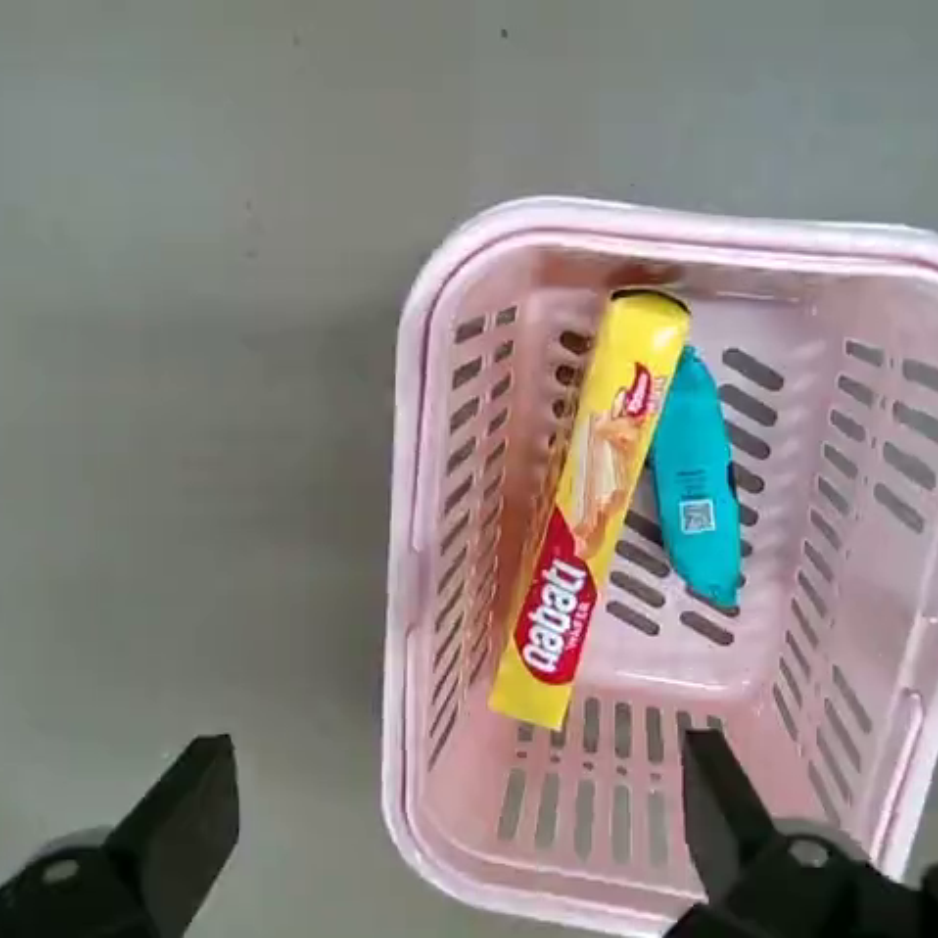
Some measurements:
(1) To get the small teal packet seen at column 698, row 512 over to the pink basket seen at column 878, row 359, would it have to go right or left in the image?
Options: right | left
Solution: right
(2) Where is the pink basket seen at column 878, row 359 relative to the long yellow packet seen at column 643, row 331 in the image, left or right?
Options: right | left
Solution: right
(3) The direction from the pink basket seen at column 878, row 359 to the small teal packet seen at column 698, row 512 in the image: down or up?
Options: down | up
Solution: down
